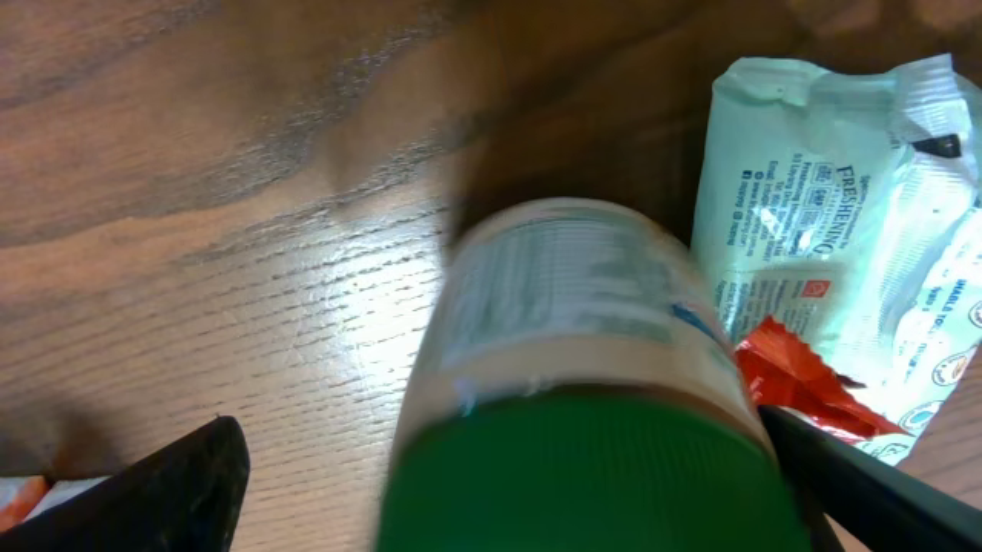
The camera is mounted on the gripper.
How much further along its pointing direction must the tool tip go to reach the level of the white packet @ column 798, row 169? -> ~31mm.
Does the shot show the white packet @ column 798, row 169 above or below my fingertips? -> Above.
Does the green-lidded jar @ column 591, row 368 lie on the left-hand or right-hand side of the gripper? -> Right.
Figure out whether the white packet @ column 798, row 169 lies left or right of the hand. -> Right.
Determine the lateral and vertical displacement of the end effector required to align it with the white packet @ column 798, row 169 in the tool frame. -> Right by 64mm and up by 48mm.
